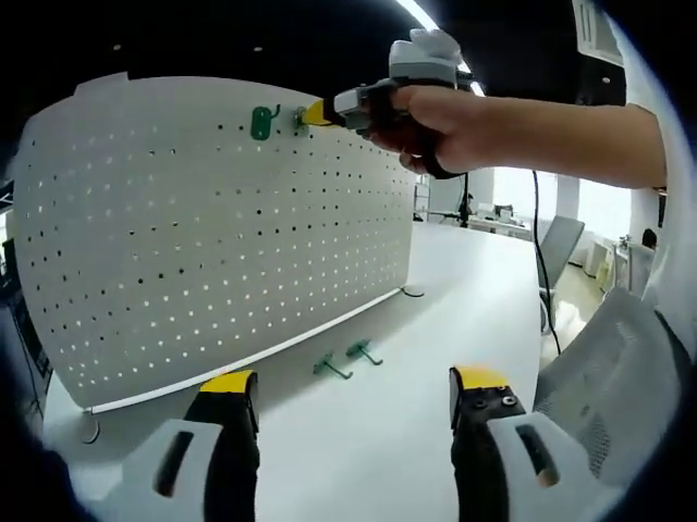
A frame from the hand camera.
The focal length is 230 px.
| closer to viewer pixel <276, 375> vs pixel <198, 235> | Pixel <198, 235>. |
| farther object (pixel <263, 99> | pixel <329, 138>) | Pixel <329, 138>. |
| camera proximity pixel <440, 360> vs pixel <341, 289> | Pixel <440, 360>. |
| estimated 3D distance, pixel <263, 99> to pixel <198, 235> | 17.9 centimeters. |
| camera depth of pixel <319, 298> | 36.6 centimeters. |
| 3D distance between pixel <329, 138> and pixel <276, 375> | 34.2 centimeters. |
